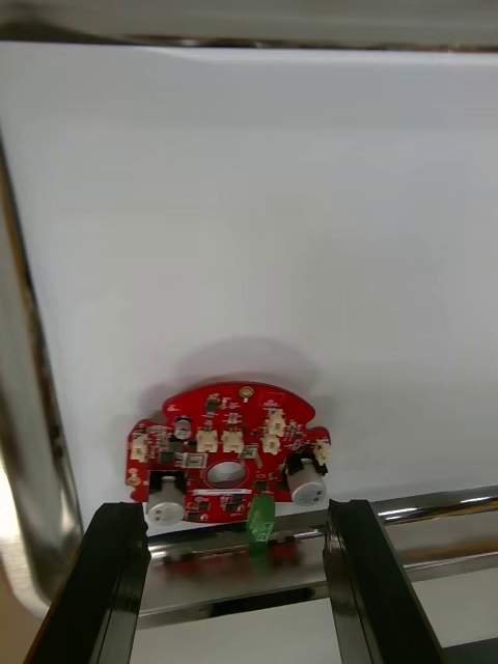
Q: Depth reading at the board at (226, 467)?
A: 19.0 cm
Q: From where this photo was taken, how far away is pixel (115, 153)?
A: 14.3 cm
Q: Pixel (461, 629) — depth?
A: 28.4 cm
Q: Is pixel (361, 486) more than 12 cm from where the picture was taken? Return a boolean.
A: true
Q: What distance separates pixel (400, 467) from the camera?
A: 21.6 cm
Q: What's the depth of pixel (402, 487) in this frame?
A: 22.2 cm
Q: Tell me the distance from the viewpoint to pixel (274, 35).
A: 13.9 cm
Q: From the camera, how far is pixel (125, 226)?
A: 15.2 cm
